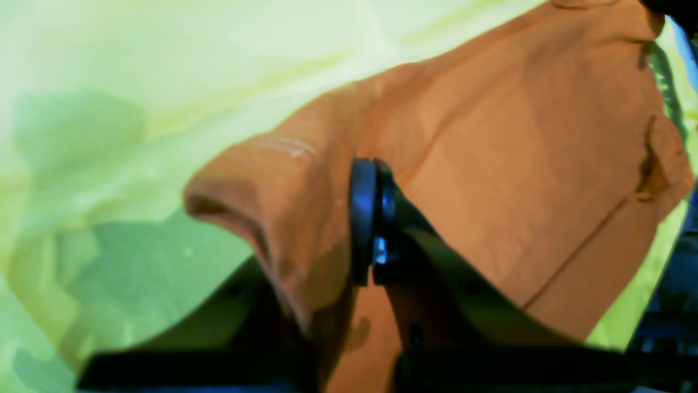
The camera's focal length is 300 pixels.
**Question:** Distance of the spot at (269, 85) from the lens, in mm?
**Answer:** 180

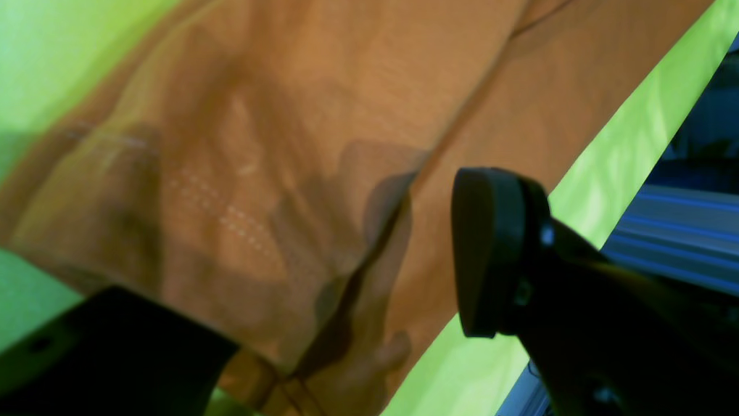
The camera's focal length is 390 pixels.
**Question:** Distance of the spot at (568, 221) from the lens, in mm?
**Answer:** 229

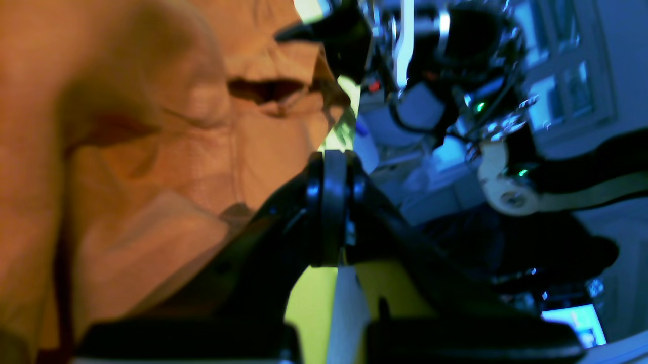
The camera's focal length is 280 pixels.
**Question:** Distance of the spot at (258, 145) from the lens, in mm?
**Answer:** 176

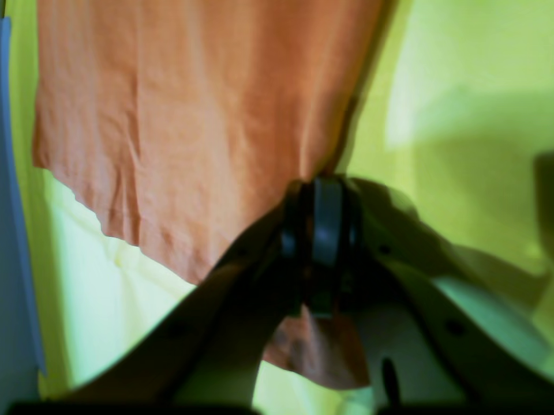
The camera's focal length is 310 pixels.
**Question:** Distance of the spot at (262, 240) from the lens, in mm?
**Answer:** 90

